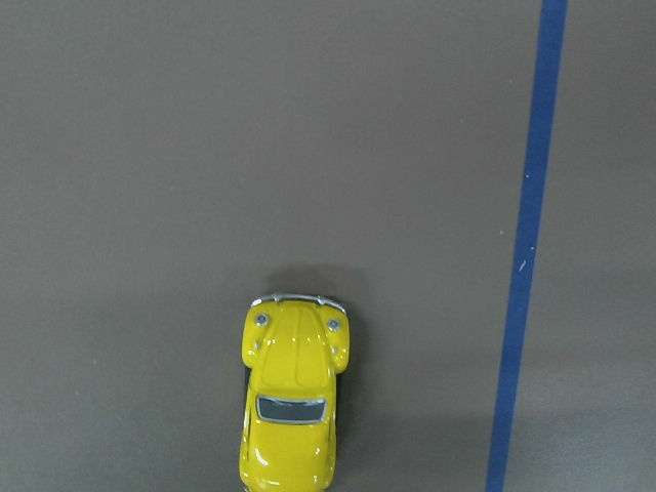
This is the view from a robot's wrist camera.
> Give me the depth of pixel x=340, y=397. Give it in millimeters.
about 243 mm
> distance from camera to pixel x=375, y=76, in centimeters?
about 19.3 cm
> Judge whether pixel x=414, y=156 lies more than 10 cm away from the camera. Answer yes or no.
yes
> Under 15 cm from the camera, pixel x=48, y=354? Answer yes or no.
no
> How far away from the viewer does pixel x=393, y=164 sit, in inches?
about 8.0 in
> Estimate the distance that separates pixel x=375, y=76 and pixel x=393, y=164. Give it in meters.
about 0.035 m
